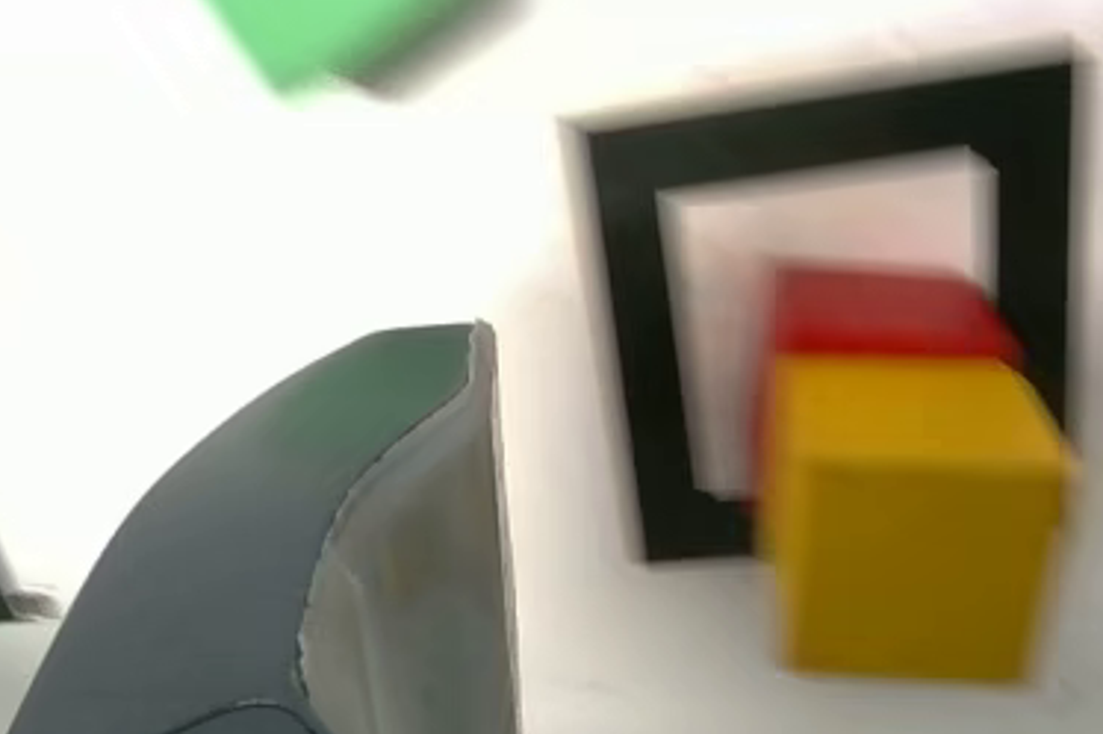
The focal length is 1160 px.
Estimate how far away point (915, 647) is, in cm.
19.1
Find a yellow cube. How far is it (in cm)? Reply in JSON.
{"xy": [915, 493], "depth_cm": 17.9}
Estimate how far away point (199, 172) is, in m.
0.252
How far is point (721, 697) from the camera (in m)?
0.293
